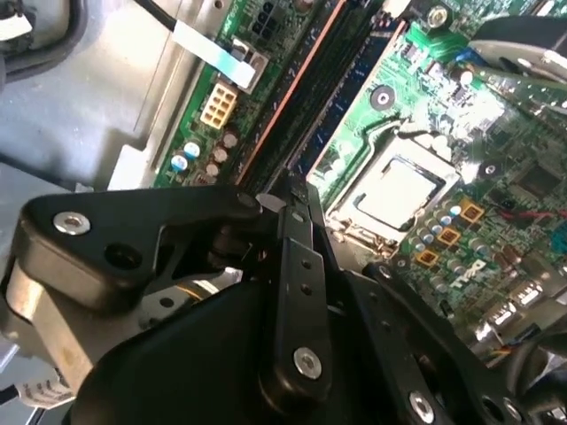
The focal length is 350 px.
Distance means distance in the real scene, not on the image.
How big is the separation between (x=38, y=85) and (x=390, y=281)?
0.191 metres

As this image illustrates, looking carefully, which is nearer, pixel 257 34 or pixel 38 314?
pixel 38 314

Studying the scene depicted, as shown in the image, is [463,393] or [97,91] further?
[97,91]

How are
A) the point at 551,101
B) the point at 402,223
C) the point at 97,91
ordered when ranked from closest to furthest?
1. the point at 551,101
2. the point at 97,91
3. the point at 402,223

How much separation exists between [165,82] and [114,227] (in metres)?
0.122

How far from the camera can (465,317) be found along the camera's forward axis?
0.820 feet

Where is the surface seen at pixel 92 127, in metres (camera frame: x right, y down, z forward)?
(-0.102, -0.046, 0.187)

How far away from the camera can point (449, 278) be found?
9.09 inches

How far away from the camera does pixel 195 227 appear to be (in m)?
0.094

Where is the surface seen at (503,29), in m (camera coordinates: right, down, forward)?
(0.076, -0.063, 0.119)

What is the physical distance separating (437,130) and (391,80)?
0.121 ft

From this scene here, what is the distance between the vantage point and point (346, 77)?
157 mm

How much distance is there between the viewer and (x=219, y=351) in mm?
65

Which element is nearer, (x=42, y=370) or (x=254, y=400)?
(x=254, y=400)

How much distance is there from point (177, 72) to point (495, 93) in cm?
15.4

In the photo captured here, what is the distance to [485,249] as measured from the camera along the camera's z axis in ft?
0.705

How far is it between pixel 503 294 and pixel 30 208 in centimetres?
27.2

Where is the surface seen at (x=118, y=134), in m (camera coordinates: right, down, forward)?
(-0.089, -0.042, 0.189)

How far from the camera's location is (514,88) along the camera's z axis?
134 mm

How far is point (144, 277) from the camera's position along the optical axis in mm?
70

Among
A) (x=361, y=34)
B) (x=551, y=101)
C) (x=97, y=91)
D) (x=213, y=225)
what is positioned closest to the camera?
(x=213, y=225)

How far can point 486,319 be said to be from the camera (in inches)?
9.78

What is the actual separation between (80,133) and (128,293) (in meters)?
0.156
